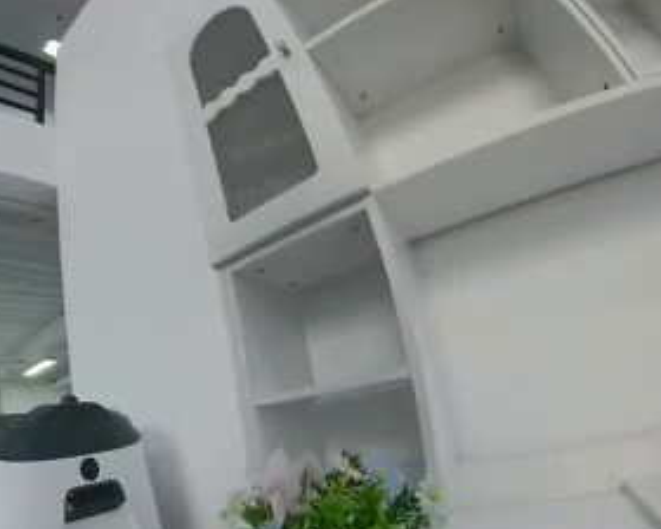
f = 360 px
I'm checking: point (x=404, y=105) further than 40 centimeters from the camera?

yes

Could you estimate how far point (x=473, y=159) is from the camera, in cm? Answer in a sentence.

Point (x=473, y=159) lies at roughly 54.4 centimeters from the camera.

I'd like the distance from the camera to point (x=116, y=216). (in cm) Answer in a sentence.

Looking through the camera, point (x=116, y=216) is about 125.5 centimeters away.

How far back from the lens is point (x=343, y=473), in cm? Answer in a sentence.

The distance from the camera to point (x=343, y=473) is 29.0 centimeters.

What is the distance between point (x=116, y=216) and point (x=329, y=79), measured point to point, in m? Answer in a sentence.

The distance from point (x=116, y=216) to point (x=329, y=79) is 0.974 meters.

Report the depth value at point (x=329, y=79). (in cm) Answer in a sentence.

The distance between the lens and point (x=329, y=79) is 72.0 centimeters.

